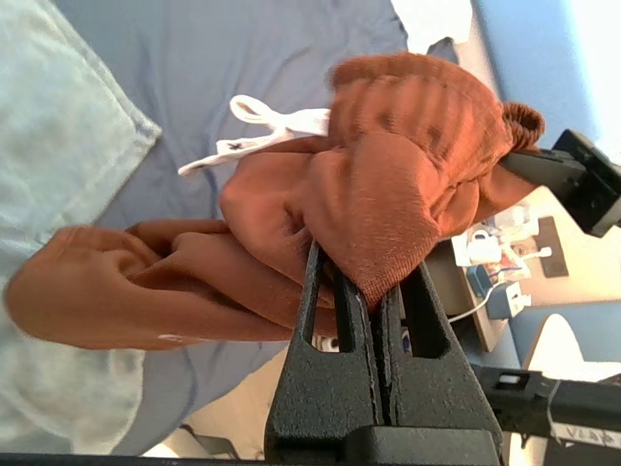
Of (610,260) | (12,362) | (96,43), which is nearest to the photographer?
(12,362)

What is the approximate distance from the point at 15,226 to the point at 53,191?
0.184ft

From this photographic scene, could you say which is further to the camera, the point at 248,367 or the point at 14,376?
the point at 248,367

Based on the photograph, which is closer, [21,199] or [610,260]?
[21,199]

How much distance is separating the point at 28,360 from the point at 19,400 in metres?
0.04

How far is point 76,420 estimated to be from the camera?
1.360 ft

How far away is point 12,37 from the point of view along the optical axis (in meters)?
0.47

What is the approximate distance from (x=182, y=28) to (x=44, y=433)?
557 millimetres

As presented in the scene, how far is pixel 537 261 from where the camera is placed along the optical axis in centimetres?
145.4

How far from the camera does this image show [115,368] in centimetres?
45.8

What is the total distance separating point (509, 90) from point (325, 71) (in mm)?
831

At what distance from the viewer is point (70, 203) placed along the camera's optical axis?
0.46 m

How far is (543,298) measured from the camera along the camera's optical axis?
1.49 metres

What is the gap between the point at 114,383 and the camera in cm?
45.5

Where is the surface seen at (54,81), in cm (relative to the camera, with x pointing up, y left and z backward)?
(17.6, 29.9, -49.4)

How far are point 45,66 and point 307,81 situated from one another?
466 millimetres

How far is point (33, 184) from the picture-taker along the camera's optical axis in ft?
1.48

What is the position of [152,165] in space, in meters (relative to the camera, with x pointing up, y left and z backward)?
(0.088, 0.206, -0.553)

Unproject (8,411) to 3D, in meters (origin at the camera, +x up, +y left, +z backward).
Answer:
(-0.161, 0.271, -0.378)

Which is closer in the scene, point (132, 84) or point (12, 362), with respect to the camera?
point (12, 362)

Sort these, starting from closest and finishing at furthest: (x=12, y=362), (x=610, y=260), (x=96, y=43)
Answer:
(x=12, y=362), (x=96, y=43), (x=610, y=260)

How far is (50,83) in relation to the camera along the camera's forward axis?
49.1 cm

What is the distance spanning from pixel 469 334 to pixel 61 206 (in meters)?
1.37
